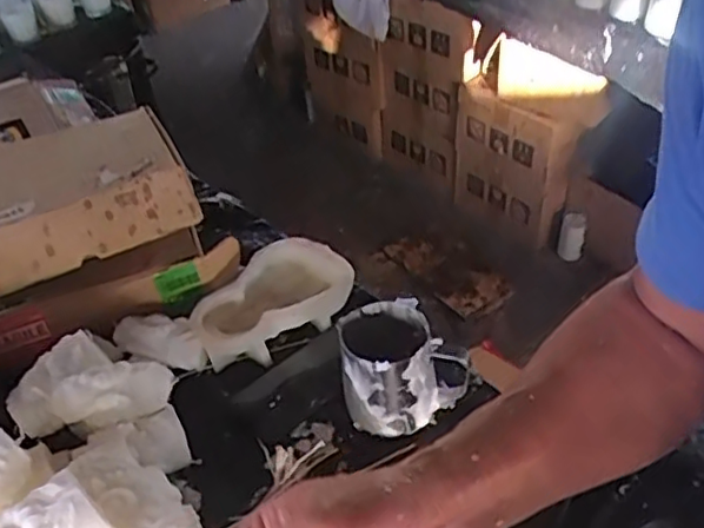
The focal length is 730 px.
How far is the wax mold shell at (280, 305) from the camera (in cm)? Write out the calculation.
Endpoints: (204, 350), (346, 260)
Physical span ≈ 19.1 cm
Span in the image = √((346 - 204)² + (350 - 260)²) = 168 px
Distance from the camera = focal length × physical span / span in the image = 730 × 19.1 / 168 = 83.0 cm
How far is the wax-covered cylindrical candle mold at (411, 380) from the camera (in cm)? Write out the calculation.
Endpoints: (401, 297), (401, 436)
Physical span ≈ 13.4 cm
Span in the image = 436 - 297 = 139 px
Distance from the camera = focal length × physical span / span in the image = 730 × 13.4 / 139 = 70.4 cm
